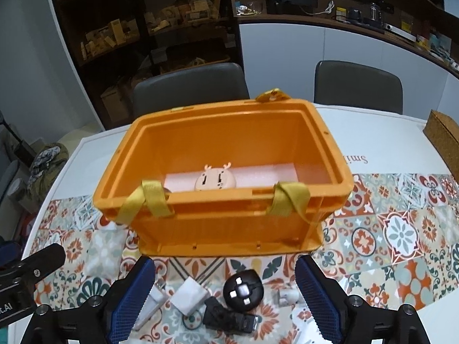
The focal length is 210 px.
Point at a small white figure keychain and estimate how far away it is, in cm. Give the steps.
Position in the image: (218, 177)
Endpoints: (198, 178), (233, 175)
Span in pixels = √((233 - 198)² + (178 - 175)²) = 35 px
Real span ≈ 5.8 cm
Depth = focal length · real span / span in pixels = 210 · 5.8 / 35 = 34.8 cm
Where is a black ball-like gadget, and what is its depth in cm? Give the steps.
Position in the image: (243, 288)
Endpoints: (223, 298), (263, 285)
Span in pixels = √((263 - 223)² + (298 - 285)²) = 42 px
Real span ≈ 5.3 cm
Depth = focal length · real span / span in pixels = 210 · 5.3 / 42 = 26.5 cm
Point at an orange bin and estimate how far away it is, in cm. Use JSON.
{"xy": [250, 133], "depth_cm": 32.8}
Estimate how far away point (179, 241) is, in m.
0.298
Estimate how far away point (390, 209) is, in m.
0.305
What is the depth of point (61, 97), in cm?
106.8
